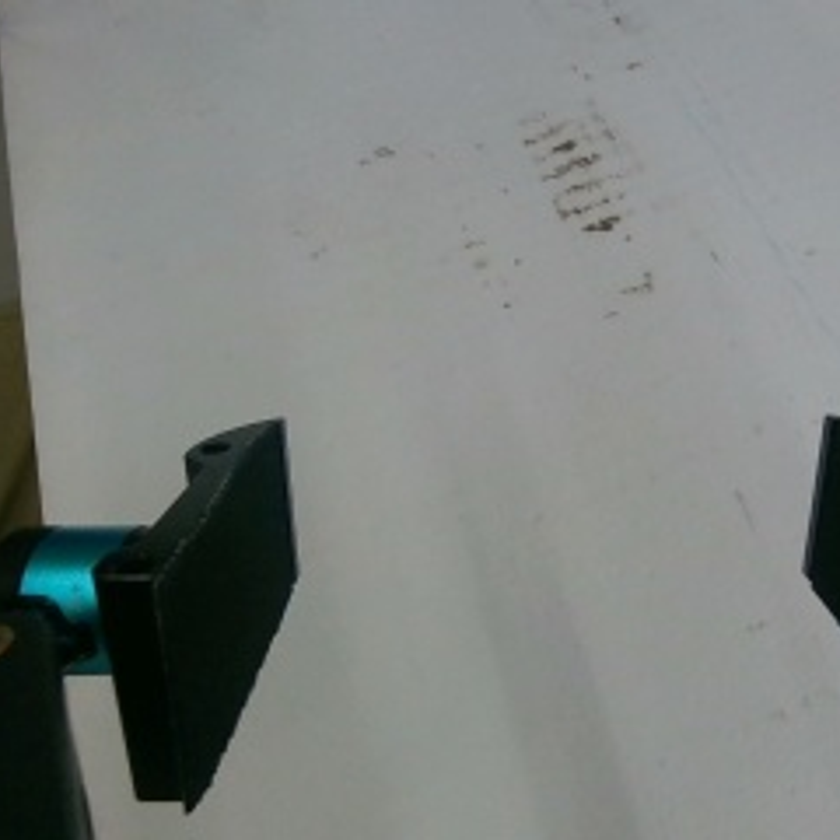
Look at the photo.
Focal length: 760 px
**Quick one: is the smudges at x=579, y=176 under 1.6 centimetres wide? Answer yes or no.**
No

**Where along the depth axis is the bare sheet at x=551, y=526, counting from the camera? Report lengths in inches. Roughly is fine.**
Looks like 10 inches.

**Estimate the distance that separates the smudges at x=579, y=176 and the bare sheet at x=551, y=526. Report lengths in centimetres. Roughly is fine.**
My estimate is 16 centimetres.

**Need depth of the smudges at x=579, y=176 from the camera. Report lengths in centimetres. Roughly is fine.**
Maybe 33 centimetres.

